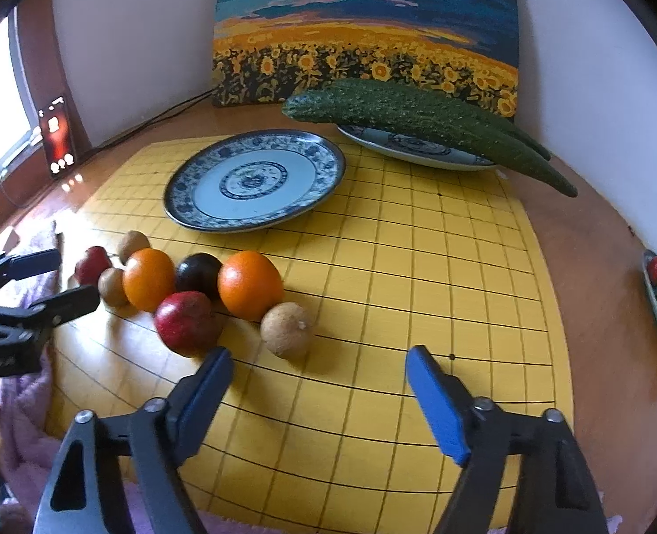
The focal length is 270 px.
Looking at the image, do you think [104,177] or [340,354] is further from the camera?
[104,177]

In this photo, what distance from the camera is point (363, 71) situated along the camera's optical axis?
0.319m

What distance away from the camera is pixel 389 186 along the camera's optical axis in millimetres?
207

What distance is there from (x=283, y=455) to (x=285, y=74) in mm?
449

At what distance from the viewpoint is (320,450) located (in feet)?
0.312

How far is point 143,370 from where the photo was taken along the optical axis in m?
0.113

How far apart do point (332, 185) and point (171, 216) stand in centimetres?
11.6

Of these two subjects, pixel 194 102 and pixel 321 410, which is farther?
pixel 194 102

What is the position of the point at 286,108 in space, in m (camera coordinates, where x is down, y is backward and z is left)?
(-0.153, -0.229, 0.039)

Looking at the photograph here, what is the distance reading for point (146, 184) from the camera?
0.737 ft

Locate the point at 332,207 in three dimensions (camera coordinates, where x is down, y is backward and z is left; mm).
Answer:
(-42, -189, -3)

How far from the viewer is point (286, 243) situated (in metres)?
0.168

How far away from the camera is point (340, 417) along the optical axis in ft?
0.343

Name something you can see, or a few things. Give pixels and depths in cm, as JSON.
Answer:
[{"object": "yellow gridded board", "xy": [409, 289], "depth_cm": 14.6}, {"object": "empty blue-and-white patterned plate", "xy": [254, 183], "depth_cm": 20.4}]

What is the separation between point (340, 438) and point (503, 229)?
0.184 m

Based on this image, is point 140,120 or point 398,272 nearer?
point 398,272

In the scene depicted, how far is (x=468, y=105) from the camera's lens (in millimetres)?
231

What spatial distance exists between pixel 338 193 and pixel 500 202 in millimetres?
145
